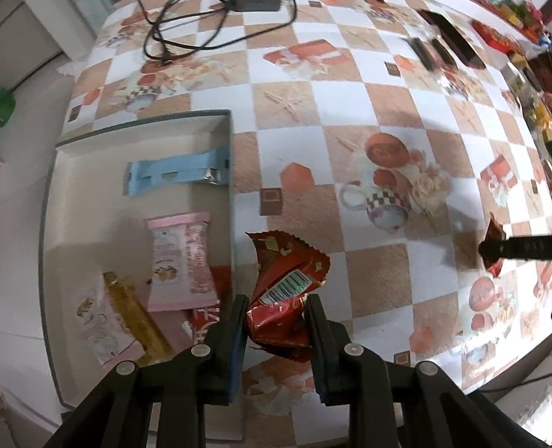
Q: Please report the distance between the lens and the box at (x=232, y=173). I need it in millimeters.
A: I'd estimate 201 millimeters.
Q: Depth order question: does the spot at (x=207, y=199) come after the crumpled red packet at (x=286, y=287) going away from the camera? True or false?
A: true
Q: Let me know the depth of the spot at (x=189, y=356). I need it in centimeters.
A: It's roughly 6.9 centimeters from the lens.
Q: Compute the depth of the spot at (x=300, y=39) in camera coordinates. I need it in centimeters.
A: It's 25.8 centimeters away.
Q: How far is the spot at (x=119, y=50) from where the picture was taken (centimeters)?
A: Looks like 25.3 centimeters.
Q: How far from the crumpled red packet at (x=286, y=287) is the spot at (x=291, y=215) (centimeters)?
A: Around 13.0 centimeters.
